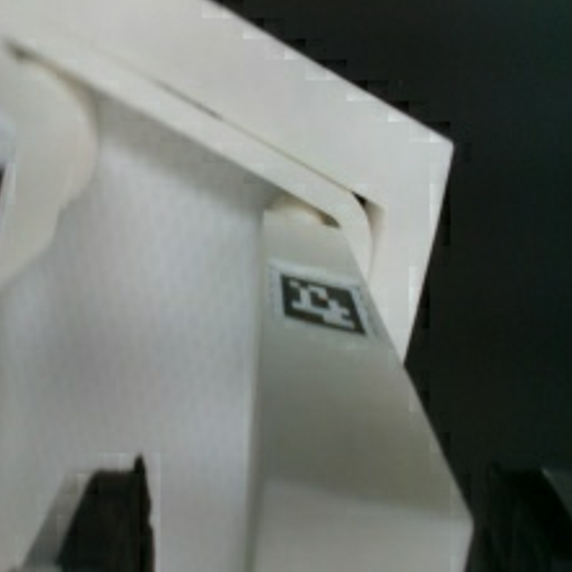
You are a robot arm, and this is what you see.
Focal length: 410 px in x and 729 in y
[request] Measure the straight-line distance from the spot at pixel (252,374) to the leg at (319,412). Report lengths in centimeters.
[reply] 12.7 cm
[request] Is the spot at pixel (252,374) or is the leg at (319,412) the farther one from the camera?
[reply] the spot at pixel (252,374)
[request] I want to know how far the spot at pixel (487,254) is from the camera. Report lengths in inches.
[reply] 7.6 in
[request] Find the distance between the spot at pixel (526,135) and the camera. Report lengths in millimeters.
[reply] 186 mm
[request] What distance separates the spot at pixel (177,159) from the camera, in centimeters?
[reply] 17.7 cm
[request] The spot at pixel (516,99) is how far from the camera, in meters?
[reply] 0.183 m
